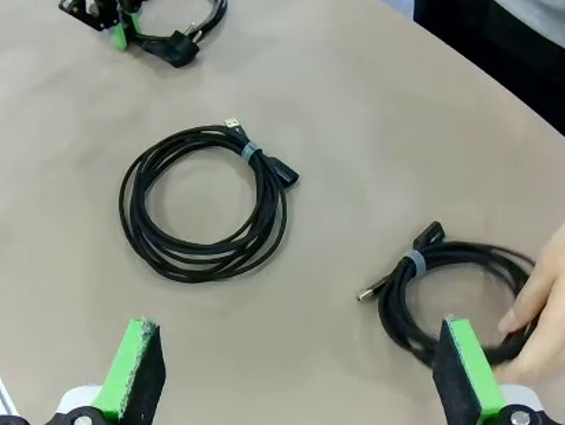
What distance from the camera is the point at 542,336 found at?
305 millimetres

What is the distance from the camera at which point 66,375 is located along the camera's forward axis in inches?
14.96

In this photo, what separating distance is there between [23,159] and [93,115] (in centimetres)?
9.3

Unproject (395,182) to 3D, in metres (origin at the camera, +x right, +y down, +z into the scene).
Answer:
(0.107, -0.028, 0.457)

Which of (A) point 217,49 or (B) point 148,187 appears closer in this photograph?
(B) point 148,187

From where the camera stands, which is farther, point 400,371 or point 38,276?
point 38,276

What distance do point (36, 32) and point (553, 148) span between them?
677mm

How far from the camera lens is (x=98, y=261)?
430 millimetres

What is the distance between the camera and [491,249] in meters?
0.403

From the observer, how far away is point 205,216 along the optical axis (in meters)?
0.448

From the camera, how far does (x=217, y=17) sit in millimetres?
565

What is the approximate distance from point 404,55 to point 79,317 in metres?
0.443

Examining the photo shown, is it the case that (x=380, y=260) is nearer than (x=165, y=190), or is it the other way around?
(x=380, y=260)

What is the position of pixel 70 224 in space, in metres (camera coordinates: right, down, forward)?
(-0.207, 0.012, 0.450)

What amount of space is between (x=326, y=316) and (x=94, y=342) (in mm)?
201

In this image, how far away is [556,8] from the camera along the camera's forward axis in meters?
0.479

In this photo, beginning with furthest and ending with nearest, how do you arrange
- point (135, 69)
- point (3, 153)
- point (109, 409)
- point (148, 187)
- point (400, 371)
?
1. point (135, 69)
2. point (3, 153)
3. point (148, 187)
4. point (400, 371)
5. point (109, 409)

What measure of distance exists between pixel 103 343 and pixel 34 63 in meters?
0.392

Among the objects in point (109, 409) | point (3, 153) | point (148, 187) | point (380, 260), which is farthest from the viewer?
point (3, 153)

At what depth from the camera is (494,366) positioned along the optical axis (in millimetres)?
361

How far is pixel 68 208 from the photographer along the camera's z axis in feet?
1.507

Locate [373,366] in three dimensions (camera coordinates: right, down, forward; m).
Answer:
(0.073, 0.124, 0.376)

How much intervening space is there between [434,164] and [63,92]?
0.428 metres
